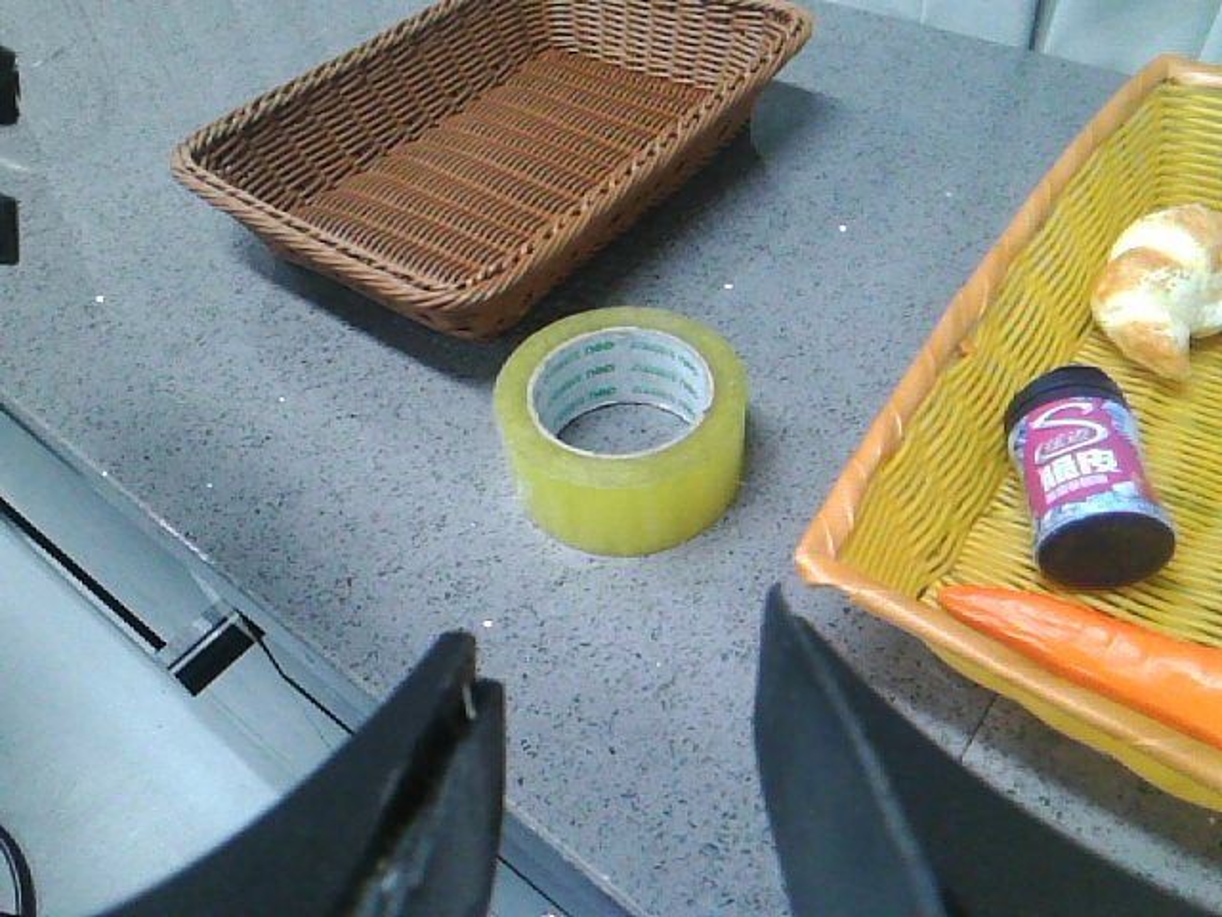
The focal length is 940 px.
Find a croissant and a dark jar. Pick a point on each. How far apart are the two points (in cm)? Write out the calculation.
Croissant: at (1156, 300), depth ≈ 42.4 cm
Dark jar: at (1104, 533), depth ≈ 34.2 cm
Difference in the image plane ≈ 11.6 cm
Depth difference = 42.4 - 34.2 = 8.2 cm
Total distance = √(difference in the image plane² + depth difference²) = √(11.6² + 8.2²) = 14.2 cm
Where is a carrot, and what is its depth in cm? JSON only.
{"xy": [1148, 669], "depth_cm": 31.5}
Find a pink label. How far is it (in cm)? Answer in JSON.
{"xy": [1075, 444], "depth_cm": 36.2}
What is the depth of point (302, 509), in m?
0.44
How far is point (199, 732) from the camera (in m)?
1.27
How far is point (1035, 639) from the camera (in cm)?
33.2
